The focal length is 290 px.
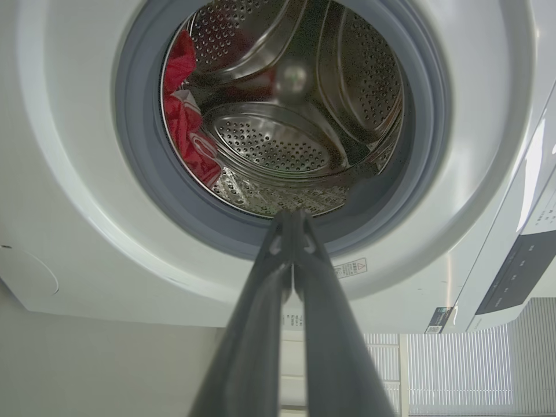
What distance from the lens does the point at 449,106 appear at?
10.59 inches

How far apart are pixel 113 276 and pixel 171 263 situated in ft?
0.281

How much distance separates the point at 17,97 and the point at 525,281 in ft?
2.146

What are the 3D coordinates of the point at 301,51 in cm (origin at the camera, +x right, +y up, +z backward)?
(4.9, 33.3, -59.5)

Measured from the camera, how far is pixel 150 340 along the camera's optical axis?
977 mm

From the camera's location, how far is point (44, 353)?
0.594m

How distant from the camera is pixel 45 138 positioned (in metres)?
0.322

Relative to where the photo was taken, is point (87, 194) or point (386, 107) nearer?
point (87, 194)

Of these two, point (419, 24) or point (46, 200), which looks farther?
point (46, 200)

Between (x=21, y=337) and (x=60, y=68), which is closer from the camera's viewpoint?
(x=60, y=68)

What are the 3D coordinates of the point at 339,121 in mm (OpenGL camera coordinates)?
(144, 204, -664)

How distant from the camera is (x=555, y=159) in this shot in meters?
0.271

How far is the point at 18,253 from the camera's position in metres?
0.430

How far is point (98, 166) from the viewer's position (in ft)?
1.156

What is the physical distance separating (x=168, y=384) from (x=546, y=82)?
1321 mm

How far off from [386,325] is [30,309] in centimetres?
59.8

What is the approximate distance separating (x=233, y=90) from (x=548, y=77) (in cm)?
57.7

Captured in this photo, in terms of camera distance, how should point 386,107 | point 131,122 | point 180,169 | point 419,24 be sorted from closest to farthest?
point 419,24 < point 131,122 < point 180,169 < point 386,107

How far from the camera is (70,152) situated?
0.343 metres

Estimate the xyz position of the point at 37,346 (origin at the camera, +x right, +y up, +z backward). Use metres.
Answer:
(-0.467, -0.268, -0.579)

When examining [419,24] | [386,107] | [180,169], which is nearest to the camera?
[419,24]

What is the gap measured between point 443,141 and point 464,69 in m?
0.069

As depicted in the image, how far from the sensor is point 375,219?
1.146 ft
